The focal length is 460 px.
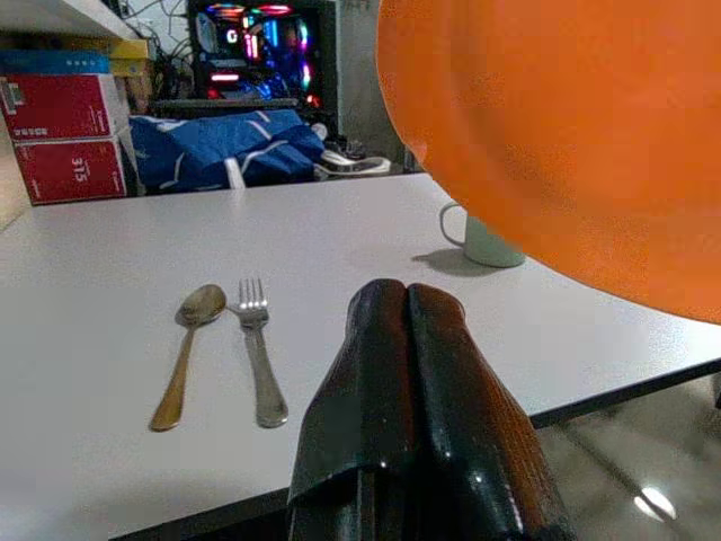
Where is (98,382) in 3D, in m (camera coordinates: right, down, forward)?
(-0.205, 0.087, 0.350)

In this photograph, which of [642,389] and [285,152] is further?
[285,152]

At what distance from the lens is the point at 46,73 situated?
773 millimetres

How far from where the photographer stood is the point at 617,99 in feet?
0.551

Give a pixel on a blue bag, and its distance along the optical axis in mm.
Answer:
(227, 149), 872 mm

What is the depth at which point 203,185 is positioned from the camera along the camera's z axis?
0.885 meters

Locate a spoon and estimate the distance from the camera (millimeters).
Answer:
[186, 351], 386 millimeters

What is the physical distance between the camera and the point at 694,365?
14.59 inches

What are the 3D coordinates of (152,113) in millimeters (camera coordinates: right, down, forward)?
(-557, -408, 1192)

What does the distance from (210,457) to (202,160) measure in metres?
0.681

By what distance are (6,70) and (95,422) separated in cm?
74.3

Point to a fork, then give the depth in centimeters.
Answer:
(259, 348), 38.9 centimeters

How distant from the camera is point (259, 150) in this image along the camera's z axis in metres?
0.911

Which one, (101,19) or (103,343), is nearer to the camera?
(103,343)

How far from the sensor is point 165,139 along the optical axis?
853 mm

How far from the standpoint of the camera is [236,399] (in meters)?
0.333

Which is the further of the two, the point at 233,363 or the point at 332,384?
the point at 233,363

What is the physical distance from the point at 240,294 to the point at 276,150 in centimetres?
53.7

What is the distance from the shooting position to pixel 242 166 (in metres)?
0.887

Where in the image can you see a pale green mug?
(482, 240)

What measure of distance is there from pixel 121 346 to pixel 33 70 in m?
0.652
